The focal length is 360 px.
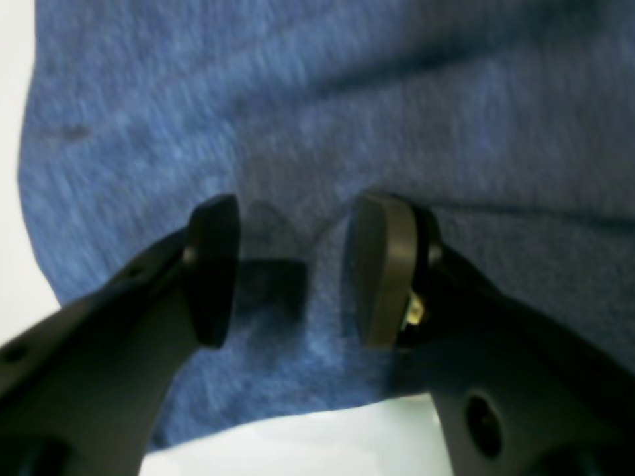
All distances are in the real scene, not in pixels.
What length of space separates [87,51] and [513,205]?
0.485ft

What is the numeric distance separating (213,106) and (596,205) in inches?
4.68

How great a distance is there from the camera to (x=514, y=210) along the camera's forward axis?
0.11m

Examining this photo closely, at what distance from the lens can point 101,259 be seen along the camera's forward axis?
12.6 cm

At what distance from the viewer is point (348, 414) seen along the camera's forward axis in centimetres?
12.3

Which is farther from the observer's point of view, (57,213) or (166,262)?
(57,213)

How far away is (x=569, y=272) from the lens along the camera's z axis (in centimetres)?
10.8

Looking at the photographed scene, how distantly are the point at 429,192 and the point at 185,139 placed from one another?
0.08 meters

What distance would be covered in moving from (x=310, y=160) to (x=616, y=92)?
0.288 ft

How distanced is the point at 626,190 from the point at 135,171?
15.0cm

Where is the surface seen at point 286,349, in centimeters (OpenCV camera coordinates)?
(-1.0, 3.6, 11.6)

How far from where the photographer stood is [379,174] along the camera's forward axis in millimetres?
112

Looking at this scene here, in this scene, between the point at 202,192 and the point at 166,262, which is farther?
the point at 202,192

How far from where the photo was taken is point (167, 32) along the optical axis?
0.12m

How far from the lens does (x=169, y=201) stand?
122mm

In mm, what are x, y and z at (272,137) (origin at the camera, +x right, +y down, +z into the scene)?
(-15, -32, 115)

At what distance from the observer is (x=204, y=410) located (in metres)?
0.13

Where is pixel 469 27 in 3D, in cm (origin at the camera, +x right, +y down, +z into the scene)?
(4.5, -6.3, 10.7)

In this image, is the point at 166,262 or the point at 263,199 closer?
the point at 166,262

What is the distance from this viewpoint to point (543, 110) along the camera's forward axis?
0.340 ft
